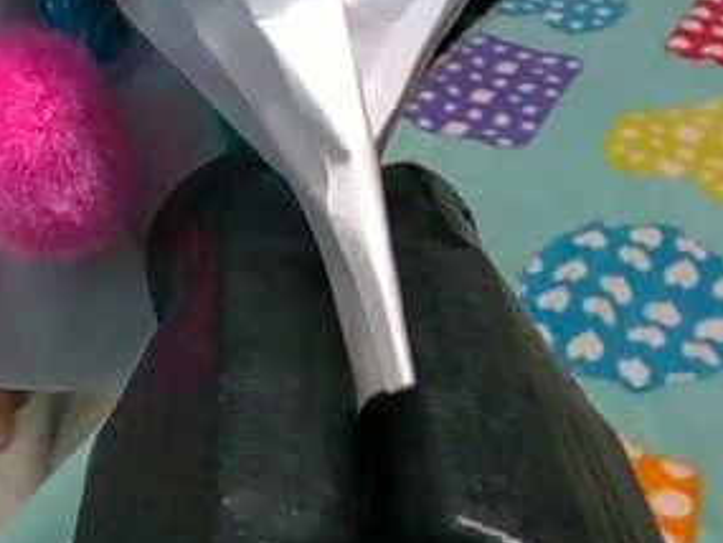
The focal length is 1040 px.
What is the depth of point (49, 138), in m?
0.10
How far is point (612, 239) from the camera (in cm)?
61.3
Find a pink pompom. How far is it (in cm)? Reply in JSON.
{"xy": [26, 140], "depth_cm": 9.9}
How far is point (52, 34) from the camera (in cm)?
10.4
